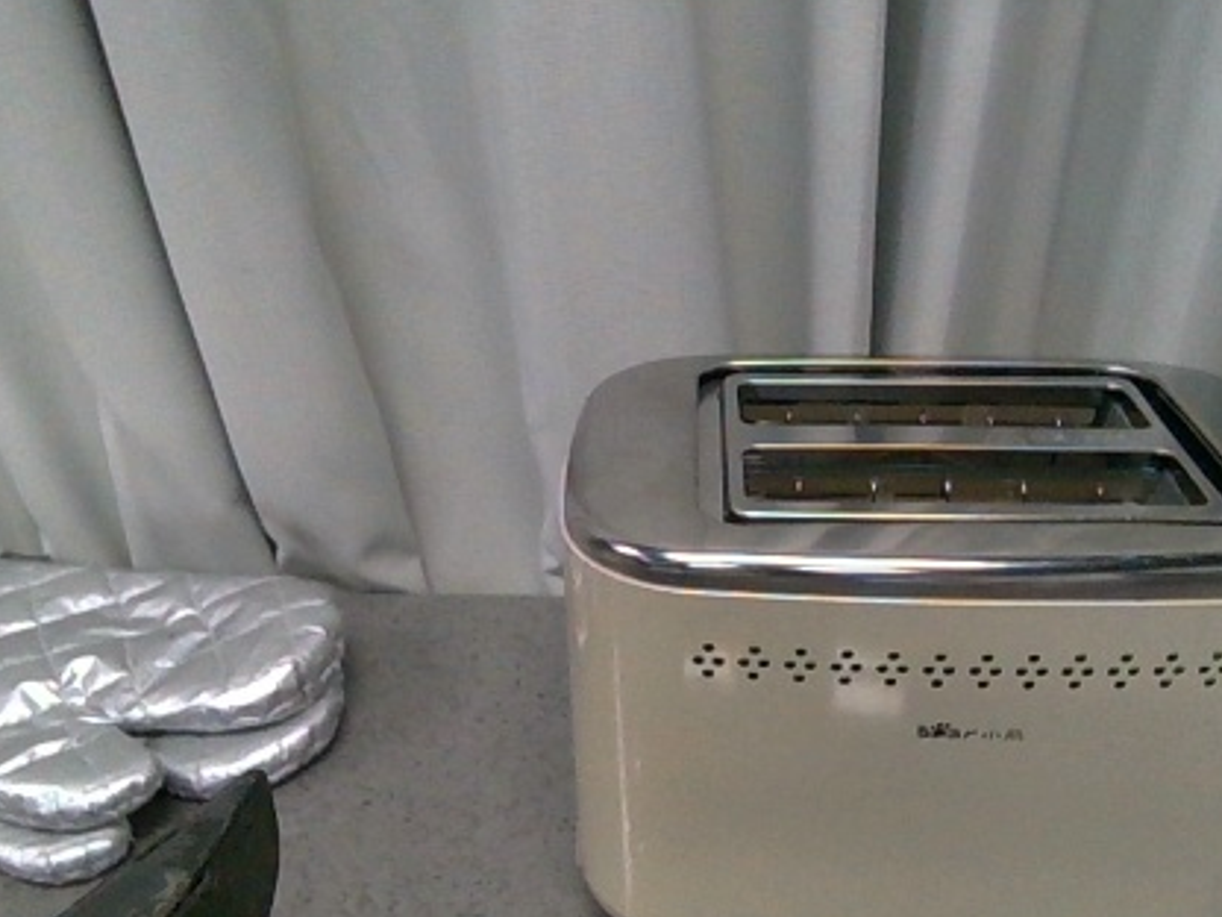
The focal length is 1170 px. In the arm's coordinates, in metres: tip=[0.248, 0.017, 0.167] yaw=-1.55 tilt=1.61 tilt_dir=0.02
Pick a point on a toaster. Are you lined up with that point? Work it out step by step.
Toaster: pixel (947, 645)
Spot straight below the gripper: below the image
Offset right in the image ≈ 0.075 m
Offset up in the image ≈ 0.202 m
Image right, in the arm's axes = (cos(yaw), sin(yaw)) = (cos(-1.55), sin(-1.55)) = (0.021, -1.000)
Image up, in the arm's axes = (-sin(yaw), cos(yaw)) = (1.000, 0.021)
Move = offset right · image right + offset up · image up = 0.075 · (0.021, -1.000) + 0.202 · (1.000, 0.021) = (0.204, -0.071) m
Goal = tip + move = (0.248, 0.017) + (0.204, -0.071) = (0.452, -0.054) m
Distance to move = √(0.204² + (-0.071)²) = 0.216 m
Lined up (within 0.02 m)? 0.216 ≥ 0.02, so no
